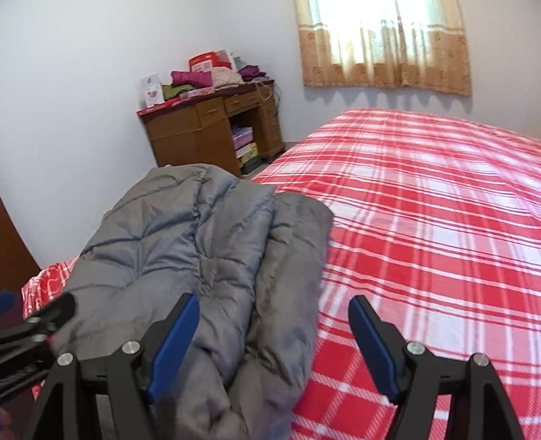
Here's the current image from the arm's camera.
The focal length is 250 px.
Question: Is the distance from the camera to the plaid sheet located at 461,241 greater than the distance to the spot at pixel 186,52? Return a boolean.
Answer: False

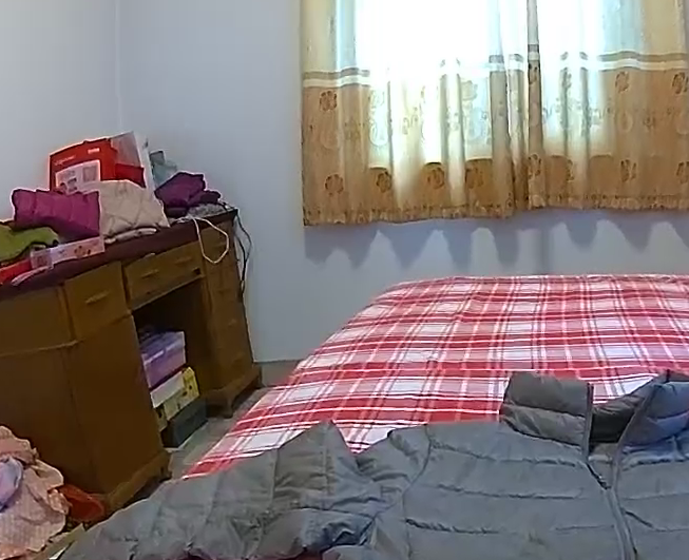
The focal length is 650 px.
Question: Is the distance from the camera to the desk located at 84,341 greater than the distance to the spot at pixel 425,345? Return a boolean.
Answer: True

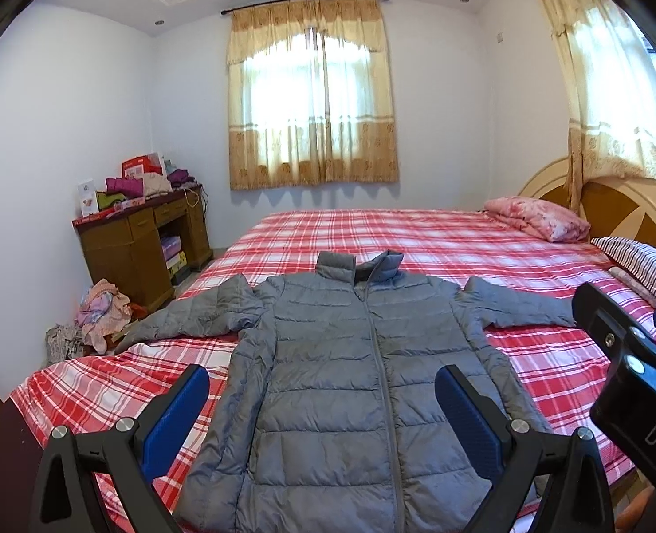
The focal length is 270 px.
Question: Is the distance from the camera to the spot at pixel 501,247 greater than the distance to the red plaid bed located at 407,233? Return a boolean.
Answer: False

